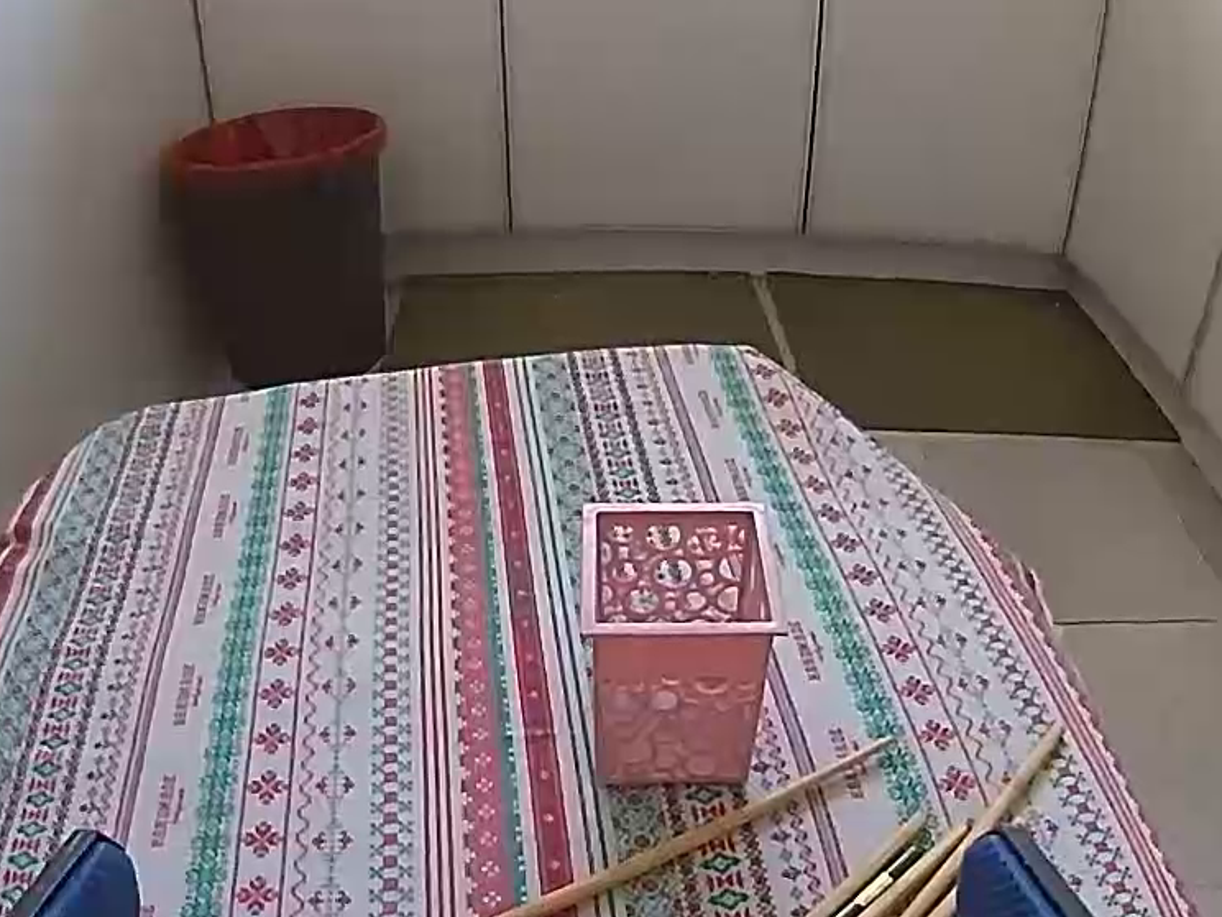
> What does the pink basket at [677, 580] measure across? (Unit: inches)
The pink basket at [677, 580]: about 2.7 inches.
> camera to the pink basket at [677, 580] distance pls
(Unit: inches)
Roughly 17.3 inches from the viewpoint.
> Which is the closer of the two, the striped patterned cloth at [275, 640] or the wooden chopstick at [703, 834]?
The wooden chopstick.
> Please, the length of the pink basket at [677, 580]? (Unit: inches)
I'd say 4.7 inches.
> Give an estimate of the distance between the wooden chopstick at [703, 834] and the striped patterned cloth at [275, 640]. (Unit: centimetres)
roughly 24.3 centimetres
